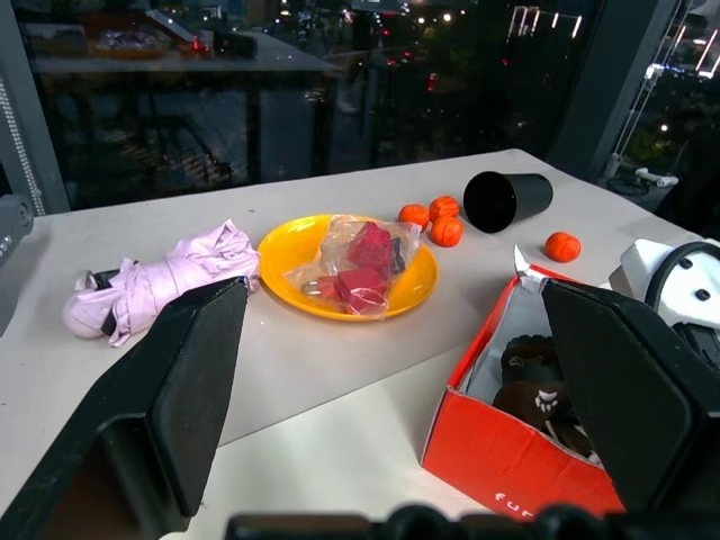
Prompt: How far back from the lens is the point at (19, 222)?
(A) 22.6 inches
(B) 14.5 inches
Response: (B) 14.5 inches

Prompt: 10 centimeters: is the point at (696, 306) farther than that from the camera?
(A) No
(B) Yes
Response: (B) Yes

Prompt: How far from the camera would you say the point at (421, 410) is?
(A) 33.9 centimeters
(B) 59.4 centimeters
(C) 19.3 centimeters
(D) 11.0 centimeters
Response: (A) 33.9 centimeters

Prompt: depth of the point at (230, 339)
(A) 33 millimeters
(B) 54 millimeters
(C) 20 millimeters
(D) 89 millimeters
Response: (D) 89 millimeters

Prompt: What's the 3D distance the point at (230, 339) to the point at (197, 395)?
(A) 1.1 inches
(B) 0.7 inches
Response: (B) 0.7 inches

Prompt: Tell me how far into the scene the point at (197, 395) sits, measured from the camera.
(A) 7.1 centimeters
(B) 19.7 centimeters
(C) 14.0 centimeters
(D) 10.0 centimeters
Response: (A) 7.1 centimeters

